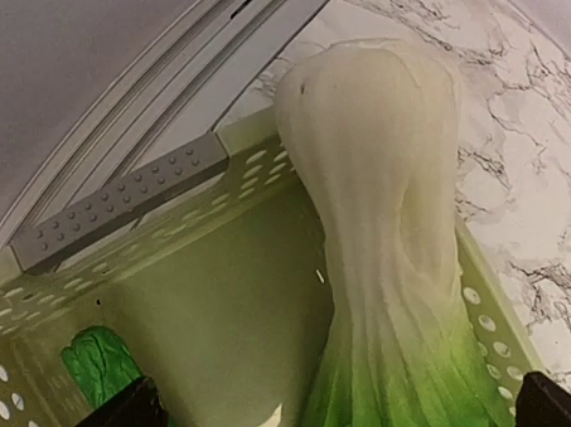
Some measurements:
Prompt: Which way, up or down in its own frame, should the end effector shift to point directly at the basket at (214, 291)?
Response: down

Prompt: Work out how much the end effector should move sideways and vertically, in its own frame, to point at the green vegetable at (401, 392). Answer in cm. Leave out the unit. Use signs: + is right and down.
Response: (+2.1, +3.2)

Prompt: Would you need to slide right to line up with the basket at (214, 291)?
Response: no

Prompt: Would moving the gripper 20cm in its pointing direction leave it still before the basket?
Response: no

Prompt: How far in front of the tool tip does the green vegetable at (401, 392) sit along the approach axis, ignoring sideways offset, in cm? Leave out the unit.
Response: 2.8

